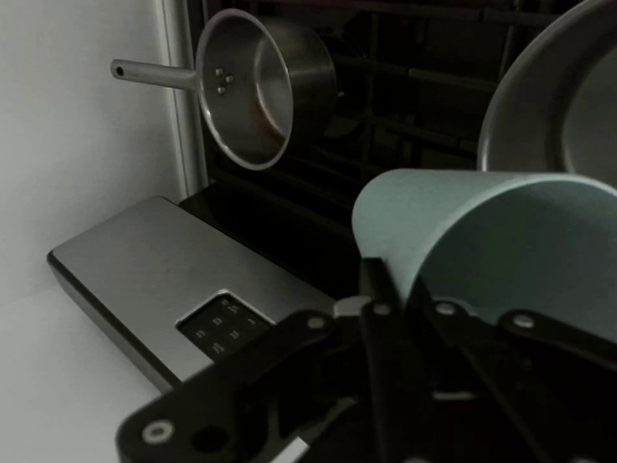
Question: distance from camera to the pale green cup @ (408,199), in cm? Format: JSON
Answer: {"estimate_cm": 17.8}

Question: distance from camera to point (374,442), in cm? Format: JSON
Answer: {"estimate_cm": 8.4}

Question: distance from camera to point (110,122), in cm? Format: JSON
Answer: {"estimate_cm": 71.3}

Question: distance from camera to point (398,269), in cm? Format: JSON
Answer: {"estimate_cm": 15.2}

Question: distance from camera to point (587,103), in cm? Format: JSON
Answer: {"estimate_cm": 32.3}

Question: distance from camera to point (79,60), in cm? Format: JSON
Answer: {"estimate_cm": 64.3}

